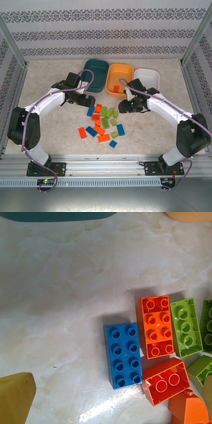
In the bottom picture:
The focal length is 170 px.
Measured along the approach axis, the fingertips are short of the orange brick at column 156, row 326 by 90 millimetres.
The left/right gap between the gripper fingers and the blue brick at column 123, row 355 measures 4 millimetres right.
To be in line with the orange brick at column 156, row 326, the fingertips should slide 38 millimetres right.
